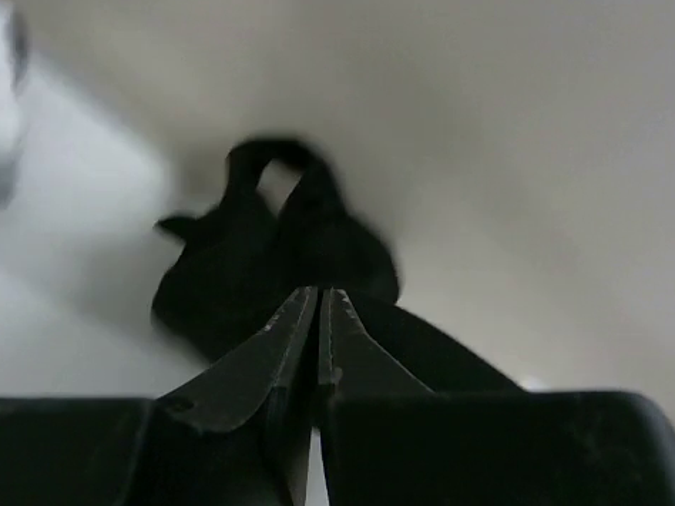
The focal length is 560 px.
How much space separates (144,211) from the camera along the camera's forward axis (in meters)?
0.55

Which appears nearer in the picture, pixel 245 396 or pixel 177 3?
pixel 245 396

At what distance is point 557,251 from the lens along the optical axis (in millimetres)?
684

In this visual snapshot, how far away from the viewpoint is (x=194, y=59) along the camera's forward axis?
0.56m

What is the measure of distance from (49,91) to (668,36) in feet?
1.87

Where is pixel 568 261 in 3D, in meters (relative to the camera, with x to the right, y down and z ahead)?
(0.289, 0.010, 0.694)

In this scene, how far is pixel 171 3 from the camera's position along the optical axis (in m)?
0.53

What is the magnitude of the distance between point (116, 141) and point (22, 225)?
0.15m

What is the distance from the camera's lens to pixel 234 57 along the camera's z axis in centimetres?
55.7

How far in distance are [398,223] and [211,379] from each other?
0.61 m

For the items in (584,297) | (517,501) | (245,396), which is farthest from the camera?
(584,297)

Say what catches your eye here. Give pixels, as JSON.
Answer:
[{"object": "bunched garment", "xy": [268, 254]}]

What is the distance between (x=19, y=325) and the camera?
0.41m

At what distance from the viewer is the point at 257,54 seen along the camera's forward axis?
55.1 cm

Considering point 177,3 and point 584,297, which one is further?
point 584,297

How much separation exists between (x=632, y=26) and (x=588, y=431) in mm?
554

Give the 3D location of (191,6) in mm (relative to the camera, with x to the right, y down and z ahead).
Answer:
(-140, -237, 525)

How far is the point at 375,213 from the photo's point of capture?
2.229 ft
